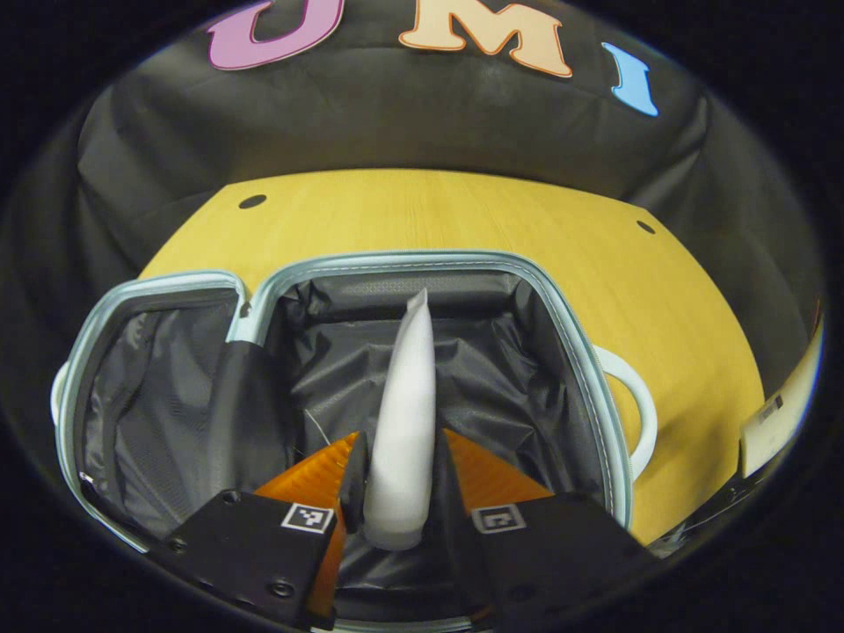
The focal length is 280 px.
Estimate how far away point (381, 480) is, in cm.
10.0
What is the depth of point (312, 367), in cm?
21.5
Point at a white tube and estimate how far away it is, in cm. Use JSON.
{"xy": [398, 484], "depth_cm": 9.7}
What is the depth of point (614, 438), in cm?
12.2
